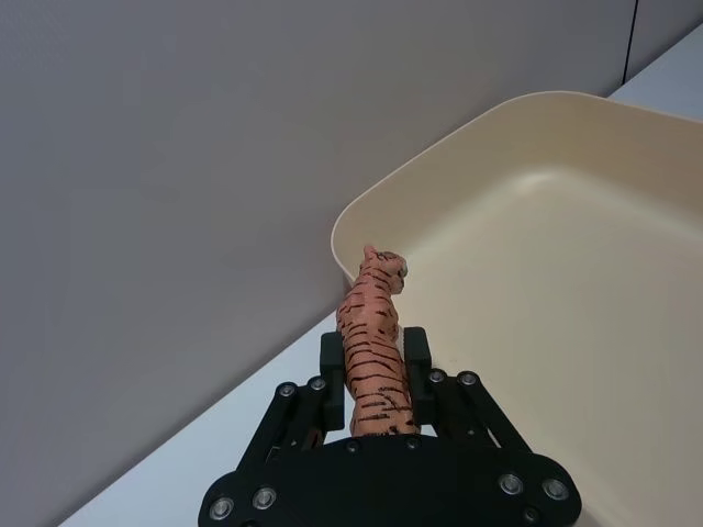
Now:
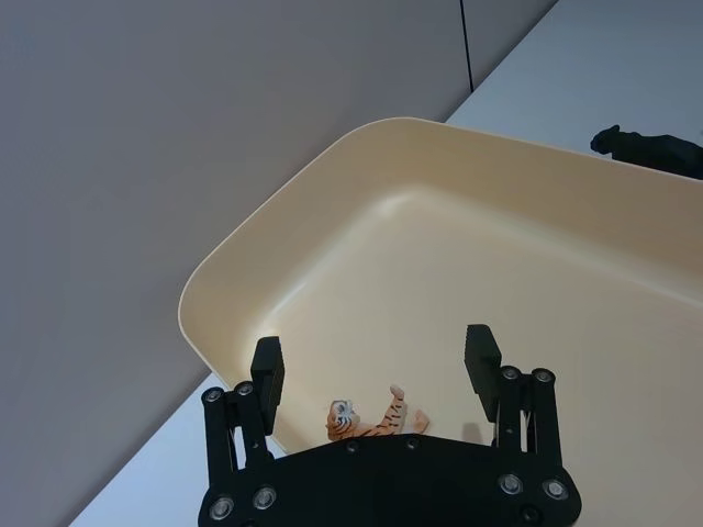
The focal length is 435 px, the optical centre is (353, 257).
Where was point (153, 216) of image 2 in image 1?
[331, 146]
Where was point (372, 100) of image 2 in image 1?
[533, 74]
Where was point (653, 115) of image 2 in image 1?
out of view
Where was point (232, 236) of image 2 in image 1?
[389, 180]
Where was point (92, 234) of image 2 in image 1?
[283, 150]
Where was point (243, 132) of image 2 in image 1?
[420, 81]
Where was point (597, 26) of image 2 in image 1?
out of view
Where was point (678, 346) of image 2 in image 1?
out of view
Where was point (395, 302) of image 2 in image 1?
[531, 274]
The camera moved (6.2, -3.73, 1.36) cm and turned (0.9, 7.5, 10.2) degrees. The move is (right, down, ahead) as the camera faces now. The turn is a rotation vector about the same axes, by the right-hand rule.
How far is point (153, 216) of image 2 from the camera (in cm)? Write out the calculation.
In image 1: (331, 146)
Lens distortion: small
Corrected for the turn = (331, 146) rotated by (-0.9, -7.5, -10.2) degrees = (255, 162)
Shift in x = 255 - 153 = 102 px
Pixels from centre = 255 - 353 = -98 px
Depth = (focal length × move right - pixels from centre × move ahead) / shift = (435 × 6.2 - (-98) × 1.36) / 102 = (2697 - (-133.28)) / 102 = 2830.28 / 102 = 27.7 cm
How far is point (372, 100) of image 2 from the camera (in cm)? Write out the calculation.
In image 1: (533, 74)
Lens distortion: small
Corrected for the turn = (533, 74) rotated by (-0.9, -7.5, -10.2) degrees = (436, 66)
Shift in x = 436 - 372 = 64 px
Pixels from centre = 436 - 353 = 83 px
Depth = (focal length × move right - pixels from centre × move ahead) / shift = (435 × 6.2 - 83 × 1.36) / 64 = (2697 - 112.88) / 64 = 2584.12 / 64 = 40.4 cm
